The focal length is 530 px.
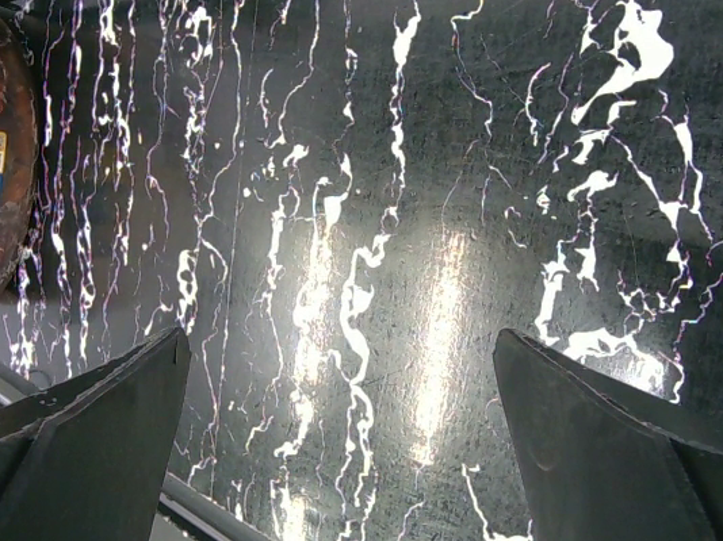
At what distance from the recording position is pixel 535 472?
121mm

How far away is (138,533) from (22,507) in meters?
0.05

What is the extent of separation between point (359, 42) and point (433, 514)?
0.956ft

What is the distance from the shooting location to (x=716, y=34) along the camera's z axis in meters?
0.23

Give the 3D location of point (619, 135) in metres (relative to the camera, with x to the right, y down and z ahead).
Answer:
(0.121, -0.063, 0.251)

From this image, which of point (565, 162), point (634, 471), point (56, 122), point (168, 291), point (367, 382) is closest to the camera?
point (634, 471)

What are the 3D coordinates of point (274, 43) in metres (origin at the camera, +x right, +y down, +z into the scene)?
(-0.061, -0.158, 0.365)

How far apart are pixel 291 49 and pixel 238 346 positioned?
219mm

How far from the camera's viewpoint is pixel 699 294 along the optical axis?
0.775ft

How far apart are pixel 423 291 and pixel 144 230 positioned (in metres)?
0.28

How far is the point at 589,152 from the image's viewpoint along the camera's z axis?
0.847ft

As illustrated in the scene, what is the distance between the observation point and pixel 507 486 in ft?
0.95

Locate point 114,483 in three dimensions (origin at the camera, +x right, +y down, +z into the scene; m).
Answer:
(-0.047, 0.041, 0.099)

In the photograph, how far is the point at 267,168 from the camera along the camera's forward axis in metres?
0.38

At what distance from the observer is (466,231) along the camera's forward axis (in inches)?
11.65

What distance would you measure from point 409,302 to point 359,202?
0.231 feet

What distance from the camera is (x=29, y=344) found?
606 mm

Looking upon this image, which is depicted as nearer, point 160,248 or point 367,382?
point 367,382

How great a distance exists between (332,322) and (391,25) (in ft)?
0.62

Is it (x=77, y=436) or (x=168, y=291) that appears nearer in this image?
(x=77, y=436)

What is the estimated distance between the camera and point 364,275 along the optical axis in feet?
1.10

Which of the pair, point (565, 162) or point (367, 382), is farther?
point (367, 382)

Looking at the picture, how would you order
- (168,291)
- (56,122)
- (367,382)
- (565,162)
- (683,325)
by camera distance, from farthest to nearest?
(56,122) > (168,291) > (367,382) > (565,162) > (683,325)
